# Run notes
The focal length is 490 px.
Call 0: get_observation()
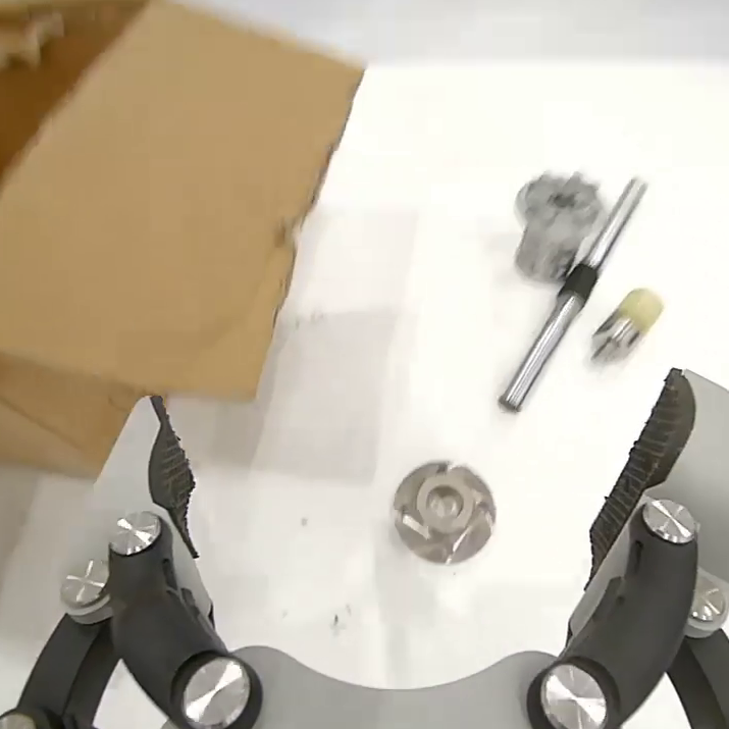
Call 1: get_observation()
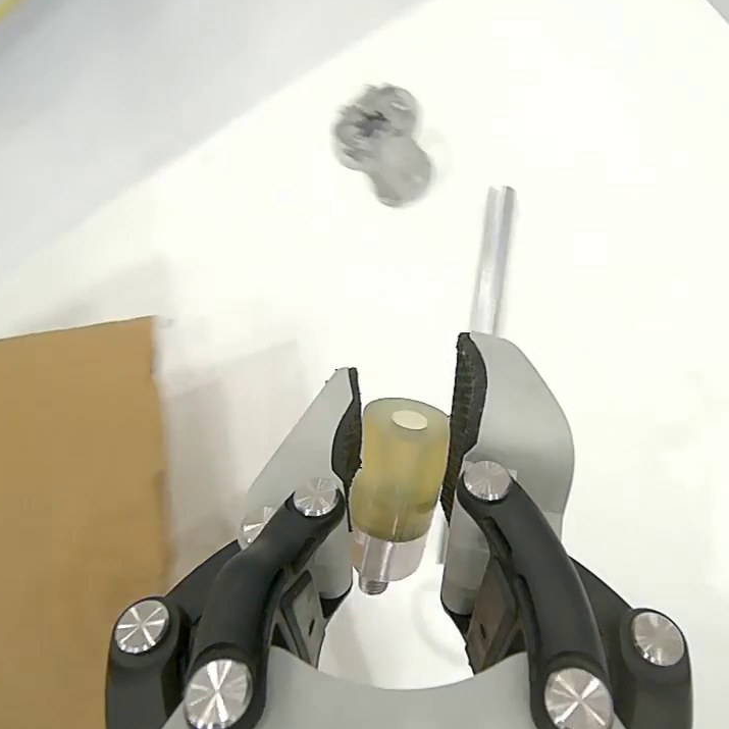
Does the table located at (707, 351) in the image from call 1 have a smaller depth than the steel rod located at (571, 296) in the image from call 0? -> Yes
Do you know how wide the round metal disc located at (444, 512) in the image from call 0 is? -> About 57 mm
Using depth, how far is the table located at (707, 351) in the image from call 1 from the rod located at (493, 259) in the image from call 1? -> About 127 mm
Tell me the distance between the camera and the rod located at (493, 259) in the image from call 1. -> About 288 mm
